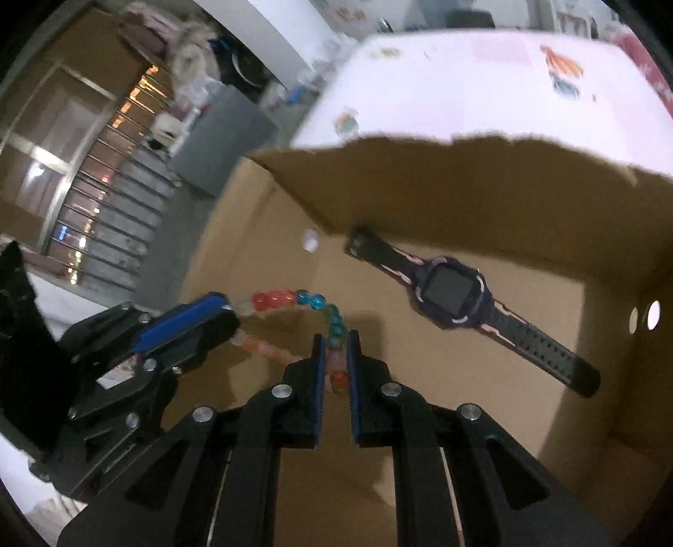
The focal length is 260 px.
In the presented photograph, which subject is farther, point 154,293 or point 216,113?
point 154,293

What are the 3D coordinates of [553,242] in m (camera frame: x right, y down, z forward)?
(0.133, -0.021, 0.113)

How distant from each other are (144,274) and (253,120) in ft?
5.111

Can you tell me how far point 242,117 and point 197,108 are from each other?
10.89 inches

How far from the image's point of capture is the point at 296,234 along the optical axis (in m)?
0.214

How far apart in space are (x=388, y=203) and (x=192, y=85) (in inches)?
66.74

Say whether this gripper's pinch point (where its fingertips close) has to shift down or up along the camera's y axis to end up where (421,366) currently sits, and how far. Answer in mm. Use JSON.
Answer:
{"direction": "down", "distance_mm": 26}

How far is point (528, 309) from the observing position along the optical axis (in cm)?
13.9

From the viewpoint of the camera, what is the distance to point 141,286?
1742 mm

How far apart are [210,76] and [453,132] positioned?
1.660 meters

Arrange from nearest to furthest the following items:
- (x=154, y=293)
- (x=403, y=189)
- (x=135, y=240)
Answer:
(x=403, y=189)
(x=154, y=293)
(x=135, y=240)

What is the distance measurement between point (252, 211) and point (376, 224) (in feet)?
0.313

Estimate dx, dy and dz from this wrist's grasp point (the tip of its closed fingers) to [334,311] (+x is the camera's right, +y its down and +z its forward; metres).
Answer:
(-0.001, -0.017, 0.015)

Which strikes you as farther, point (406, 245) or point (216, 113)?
point (216, 113)

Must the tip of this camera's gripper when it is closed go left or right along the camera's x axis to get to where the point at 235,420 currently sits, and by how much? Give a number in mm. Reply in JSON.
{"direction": "left", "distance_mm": 33}

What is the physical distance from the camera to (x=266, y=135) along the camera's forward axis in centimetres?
129.3

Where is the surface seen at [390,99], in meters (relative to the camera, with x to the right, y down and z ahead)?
(0.074, -0.227, 0.268)

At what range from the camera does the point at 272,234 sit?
19.4 cm

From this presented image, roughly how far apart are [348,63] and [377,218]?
0.381m

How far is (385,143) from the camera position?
0.352 ft

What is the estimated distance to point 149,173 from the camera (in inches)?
67.97

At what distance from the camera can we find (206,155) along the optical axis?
114.2cm

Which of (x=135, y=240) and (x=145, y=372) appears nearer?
(x=145, y=372)

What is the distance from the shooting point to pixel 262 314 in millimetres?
200

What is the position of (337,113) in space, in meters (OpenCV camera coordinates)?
(0.005, -0.227, 0.307)

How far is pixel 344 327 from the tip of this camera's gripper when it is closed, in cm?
1.3

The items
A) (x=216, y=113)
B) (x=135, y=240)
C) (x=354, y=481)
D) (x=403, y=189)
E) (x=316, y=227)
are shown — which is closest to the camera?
(x=403, y=189)
